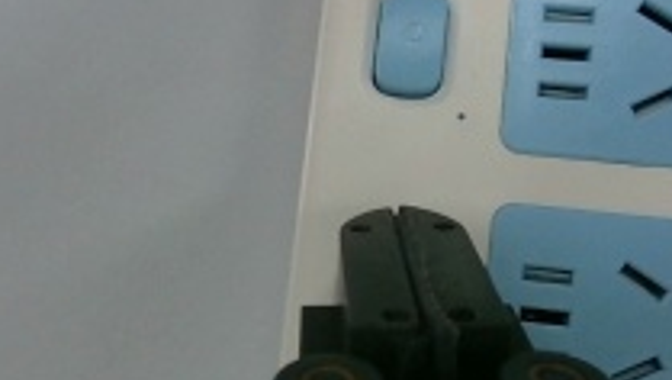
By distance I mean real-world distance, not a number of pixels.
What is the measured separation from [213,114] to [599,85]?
0.262ft

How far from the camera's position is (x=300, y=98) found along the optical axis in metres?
0.151

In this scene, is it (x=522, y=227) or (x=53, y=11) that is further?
(x=53, y=11)

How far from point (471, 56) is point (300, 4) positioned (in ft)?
0.169

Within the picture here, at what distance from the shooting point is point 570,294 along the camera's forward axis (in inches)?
4.31

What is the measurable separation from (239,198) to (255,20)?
0.130ft

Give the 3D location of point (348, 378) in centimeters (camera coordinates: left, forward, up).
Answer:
(-0.1, 7.1, -1.9)

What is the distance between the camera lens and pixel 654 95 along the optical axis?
0.112 meters

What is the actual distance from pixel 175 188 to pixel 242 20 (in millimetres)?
40

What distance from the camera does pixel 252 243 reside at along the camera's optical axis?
0.483ft

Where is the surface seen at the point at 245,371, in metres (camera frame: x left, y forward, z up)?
(0.019, 0.143, -0.037)

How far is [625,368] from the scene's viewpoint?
107 millimetres

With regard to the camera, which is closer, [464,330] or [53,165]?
[464,330]

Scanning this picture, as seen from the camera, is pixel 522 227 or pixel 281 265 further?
pixel 281 265

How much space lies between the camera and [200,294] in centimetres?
14.6

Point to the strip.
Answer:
(352, 75)

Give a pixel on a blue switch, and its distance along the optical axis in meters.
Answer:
(409,37), 0.118 meters

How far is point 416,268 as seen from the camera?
85 mm

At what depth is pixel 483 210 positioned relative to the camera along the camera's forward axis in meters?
0.113
